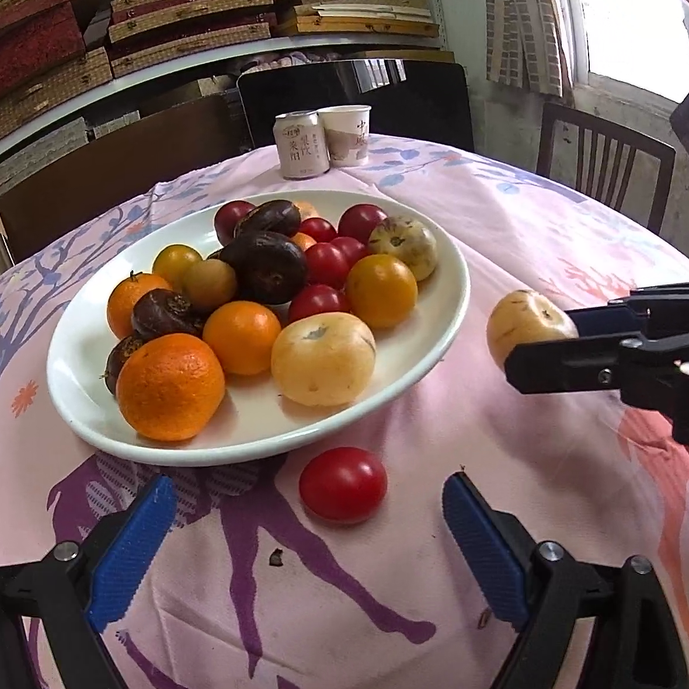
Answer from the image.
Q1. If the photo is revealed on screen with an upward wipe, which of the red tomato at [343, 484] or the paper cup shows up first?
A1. The red tomato

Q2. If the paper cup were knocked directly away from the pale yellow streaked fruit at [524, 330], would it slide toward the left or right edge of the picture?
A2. Left

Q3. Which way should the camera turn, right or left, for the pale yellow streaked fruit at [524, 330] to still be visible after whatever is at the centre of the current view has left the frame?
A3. Right

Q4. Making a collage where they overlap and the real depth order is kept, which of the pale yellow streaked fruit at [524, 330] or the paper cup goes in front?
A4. The pale yellow streaked fruit

